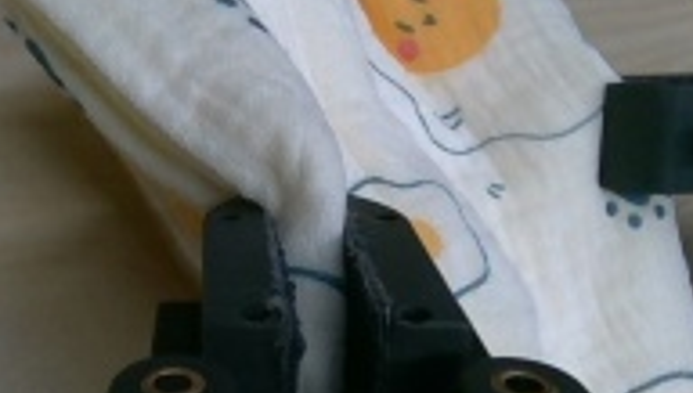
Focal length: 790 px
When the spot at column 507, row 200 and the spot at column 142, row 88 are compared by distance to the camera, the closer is the spot at column 142, row 88.
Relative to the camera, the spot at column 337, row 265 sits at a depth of 9.7 cm.
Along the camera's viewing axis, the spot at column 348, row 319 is 9.3 cm out.
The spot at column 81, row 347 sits 12.0 cm from the camera.
